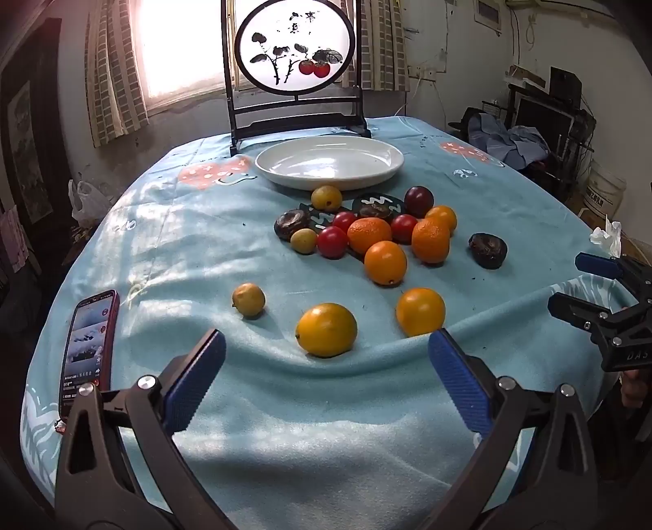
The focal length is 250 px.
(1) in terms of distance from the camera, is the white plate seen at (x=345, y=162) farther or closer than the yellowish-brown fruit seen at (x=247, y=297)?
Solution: farther
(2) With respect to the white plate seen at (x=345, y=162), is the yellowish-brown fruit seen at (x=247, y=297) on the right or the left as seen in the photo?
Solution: left
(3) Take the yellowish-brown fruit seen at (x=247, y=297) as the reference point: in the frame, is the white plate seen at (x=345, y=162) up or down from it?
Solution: up
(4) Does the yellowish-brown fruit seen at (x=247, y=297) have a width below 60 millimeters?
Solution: yes
